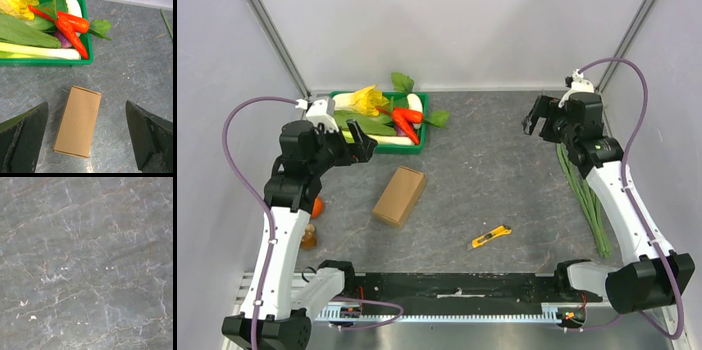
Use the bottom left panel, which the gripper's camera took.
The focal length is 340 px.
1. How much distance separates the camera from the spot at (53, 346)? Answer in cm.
About 42.5 cm
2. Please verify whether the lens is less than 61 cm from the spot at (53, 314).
Yes
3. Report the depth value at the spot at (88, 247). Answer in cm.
About 43.8 cm
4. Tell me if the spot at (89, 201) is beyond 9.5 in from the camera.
Yes
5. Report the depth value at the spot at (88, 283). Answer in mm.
About 428 mm
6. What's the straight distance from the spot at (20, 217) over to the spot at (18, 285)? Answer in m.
About 0.097 m
